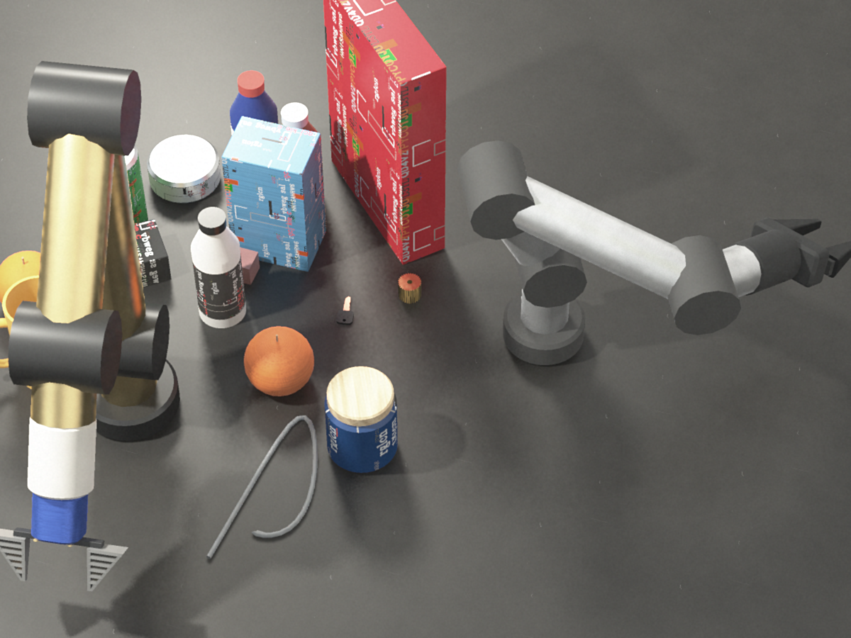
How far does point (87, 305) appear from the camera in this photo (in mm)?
2024

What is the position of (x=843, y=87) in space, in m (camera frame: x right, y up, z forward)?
(0.516, 0.286, 2.674)

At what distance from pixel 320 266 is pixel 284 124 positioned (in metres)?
0.169

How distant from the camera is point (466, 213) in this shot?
8.342 feet

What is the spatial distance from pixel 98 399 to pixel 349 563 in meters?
0.332

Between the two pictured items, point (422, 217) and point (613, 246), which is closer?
point (613, 246)

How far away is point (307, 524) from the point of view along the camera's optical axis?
2267 millimetres

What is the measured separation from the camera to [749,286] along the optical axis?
2.233 m

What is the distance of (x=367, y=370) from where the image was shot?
2272mm

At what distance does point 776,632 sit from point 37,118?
890 mm

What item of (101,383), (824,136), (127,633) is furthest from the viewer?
(824,136)

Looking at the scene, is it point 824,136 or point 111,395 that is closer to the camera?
point 111,395

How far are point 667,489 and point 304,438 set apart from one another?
39.3 centimetres

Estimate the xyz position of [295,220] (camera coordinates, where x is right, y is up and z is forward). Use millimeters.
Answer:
(-146, 110, 2422)

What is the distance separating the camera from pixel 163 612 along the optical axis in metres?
2.200

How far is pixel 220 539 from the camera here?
225.0cm

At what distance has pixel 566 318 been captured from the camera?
2.385 meters
